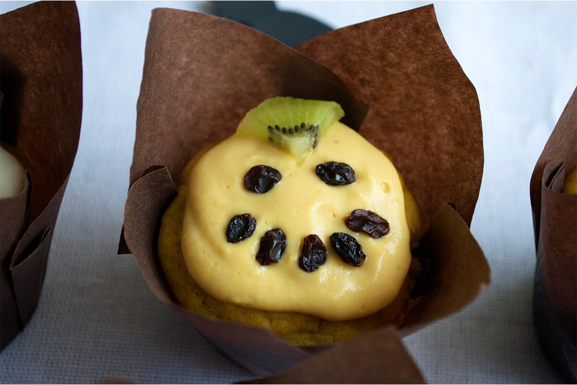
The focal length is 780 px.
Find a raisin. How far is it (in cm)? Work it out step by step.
Location: (367, 223)
Edges: (346, 217), (388, 229)
Apparent size = sqrt((388 - 346)**2 + (229 - 217)**2) = 44 px
Actual size ~ 1.1 cm
Distance from the camera = focal length * actual size / apparent size = 780 * 1.1 / 44 = 19.5 cm
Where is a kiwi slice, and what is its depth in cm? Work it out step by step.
Location: (291, 121)
Edges: (236, 129), (344, 115)
Apparent size = sqrt((344 - 236)**2 + (129 - 115)**2) = 109 px
Actual size ~ 3.0 cm
Distance from the camera = focal length * actual size / apparent size = 780 * 3.0 / 109 = 21.5 cm
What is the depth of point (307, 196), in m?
0.198
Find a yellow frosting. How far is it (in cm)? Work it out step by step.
Location: (296, 223)
Edges: (185, 212), (408, 242)
Apparent size = sqrt((408 - 185)**2 + (242 - 212)**2) = 225 px
Actual size ~ 5.7 cm
Distance from the camera = focal length * actual size / apparent size = 780 * 5.7 / 225 = 19.8 cm
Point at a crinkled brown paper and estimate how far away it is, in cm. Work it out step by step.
Location: (395, 124)
Edges: (147, 40), (488, 277)
Apparent size = sqrt((488 - 147)**2 + (277 - 40)**2) = 415 px
Actual size ~ 11.3 cm
Distance from the camera = focal length * actual size / apparent size = 780 * 11.3 / 415 = 21.2 cm
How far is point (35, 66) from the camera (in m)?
0.209
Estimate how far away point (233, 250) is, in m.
0.191
